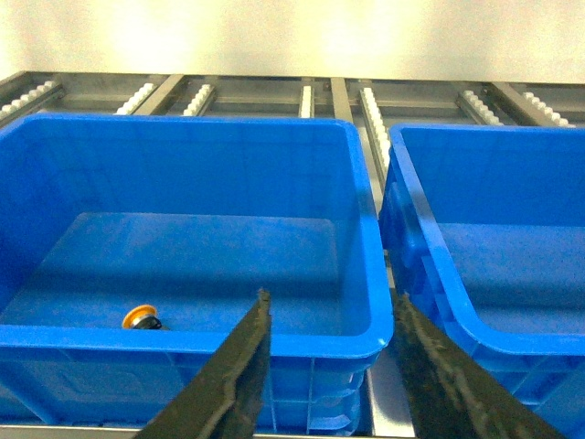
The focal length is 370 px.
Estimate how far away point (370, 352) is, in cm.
22.2
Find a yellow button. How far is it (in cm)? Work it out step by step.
Position in the image: (142, 316)
Opposite edges: (124, 316), (156, 316)
Span in the image = 156 − 124 = 32 px
Actual span ≈ 3.3 cm
Depth = focal length × actual span ÷ span in the image = 370 × 3.3 ÷ 32 = 38.2 cm
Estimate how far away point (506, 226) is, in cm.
56.0
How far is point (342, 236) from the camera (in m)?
0.46
